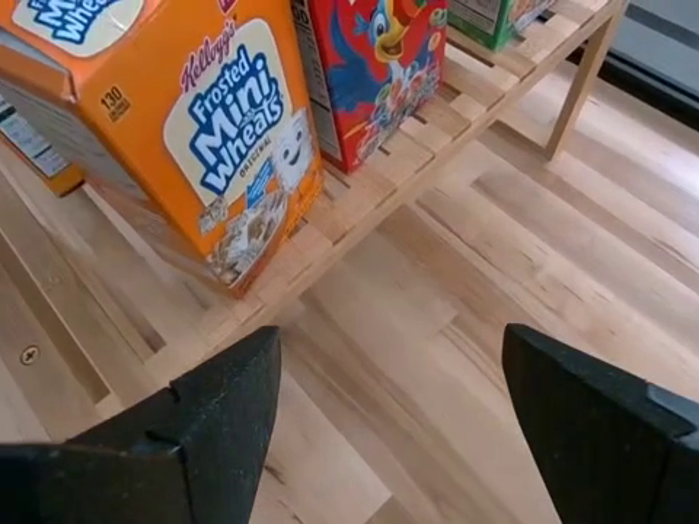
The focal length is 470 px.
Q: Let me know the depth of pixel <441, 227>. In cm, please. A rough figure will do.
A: 40 cm
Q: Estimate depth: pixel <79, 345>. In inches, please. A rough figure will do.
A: 8 in
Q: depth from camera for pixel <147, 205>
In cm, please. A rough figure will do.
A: 14 cm
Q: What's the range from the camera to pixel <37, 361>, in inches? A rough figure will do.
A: 8 in
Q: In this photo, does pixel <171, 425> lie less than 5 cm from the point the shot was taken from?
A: No
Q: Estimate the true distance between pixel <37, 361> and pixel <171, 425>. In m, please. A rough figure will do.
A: 0.18 m
